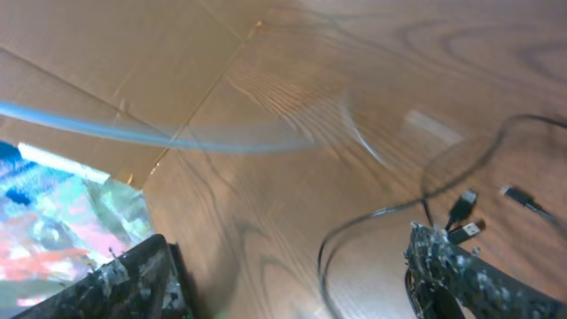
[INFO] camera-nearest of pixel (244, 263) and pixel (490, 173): Pixel (490, 173)
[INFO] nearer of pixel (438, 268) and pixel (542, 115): Pixel (438, 268)
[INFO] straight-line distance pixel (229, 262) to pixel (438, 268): 20 inches
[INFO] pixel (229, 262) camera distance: 21 inches
